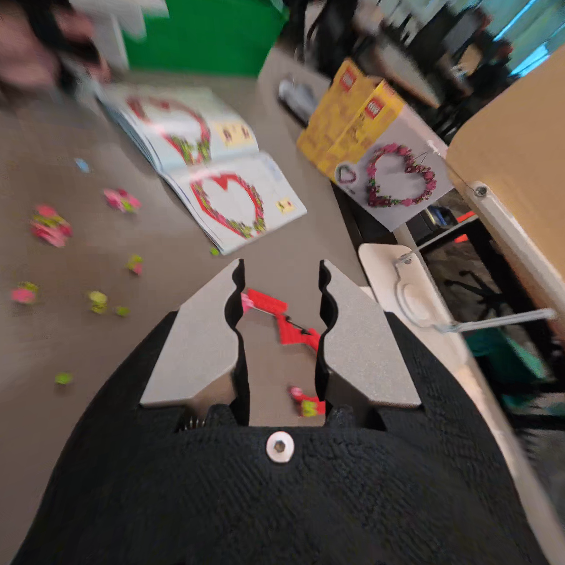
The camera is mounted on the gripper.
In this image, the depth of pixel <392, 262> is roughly 42 cm.
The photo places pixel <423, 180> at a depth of 38 cm.
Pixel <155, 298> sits 22 cm from the camera.
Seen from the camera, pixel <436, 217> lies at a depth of 173 cm.
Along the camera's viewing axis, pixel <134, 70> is 33 cm out.
